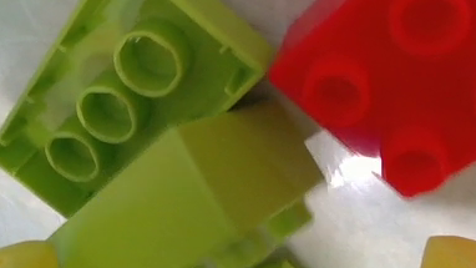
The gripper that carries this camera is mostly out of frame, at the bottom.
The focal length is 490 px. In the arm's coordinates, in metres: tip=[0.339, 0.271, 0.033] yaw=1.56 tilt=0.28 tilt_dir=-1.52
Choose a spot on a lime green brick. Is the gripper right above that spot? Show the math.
Lime green brick: at (152, 55)
Spot straight below the gripper: (264, 191)
Error right in the image ≈ -0.018 m
Error up in the image ≈ 0.038 m
Image right, in the arm's axes = (cos(yaw), sin(yaw)) = (cos(1.56), sin(1.56)) = (0.011, 1.000)
Image up, in the arm's axes = (-sin(yaw), cos(yaw)) = (-1.000, 0.011)
Move = error right × image right + error up × image up = -0.018 × (0.011, 1.000) + 0.038 × (-1.000, 0.011) = (-0.038, -0.018) m
Goal = tip + move = (0.339, 0.271) + (-0.038, -0.018) = (0.301, 0.253) m
Distance to move = √((-0.038)² + (-0.018)²) = 0.042 m
Lined up (within 0.02 m)? 0.042 ≥ 0.02, so no
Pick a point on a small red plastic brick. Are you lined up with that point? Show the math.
Small red plastic brick: at (415, 61)
Spot straight below the gripper: (264, 191)
Error right in the image ≈ 0.026 m
Error up in the image ≈ 0.045 m
Image right, in the arm's axes = (cos(yaw), sin(yaw)) = (cos(1.56), sin(1.56)) = (0.011, 1.000)
Image up, in the arm's axes = (-sin(yaw), cos(yaw)) = (-1.000, 0.011)
Move = error right × image right + error up × image up = 0.026 × (0.011, 1.000) + 0.045 × (-1.000, 0.011) = (-0.045, 0.026) m
Goal = tip + move = (0.339, 0.271) + (-0.045, 0.026) = (0.294, 0.297) m
Distance to move = √((-0.045)² + 0.026²) = 0.052 m
Lined up (within 0.02 m)? 0.052 ≥ 0.02, so no
